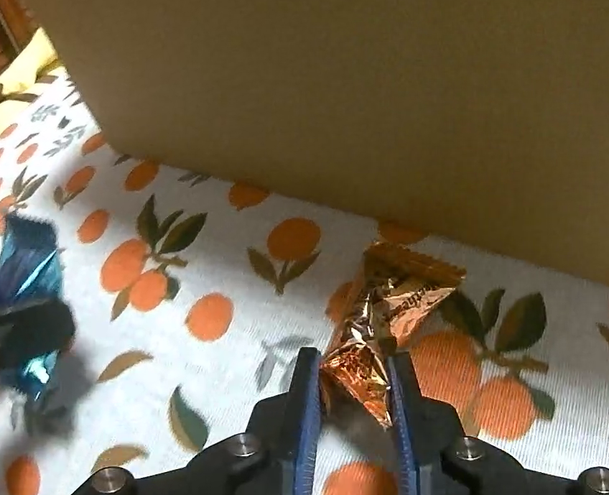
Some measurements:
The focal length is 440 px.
Checking: how far is point (23, 302) from my camera right now (cm)? Format: JSON
=> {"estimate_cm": 11.5}
How much distance lies between point (279, 123) and point (56, 412), point to point (cm)? Format: JSON
=> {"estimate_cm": 13.8}
How far is point (322, 258) from where the picture was taken (cm)? Format: JSON
=> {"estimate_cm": 16.1}
So which is further, point (279, 123) or point (103, 223)? Format: JSON
=> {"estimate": "point (103, 223)"}
How far is point (23, 302) located from point (592, 409) (cm)? Format: JSON
=> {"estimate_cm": 17.4}
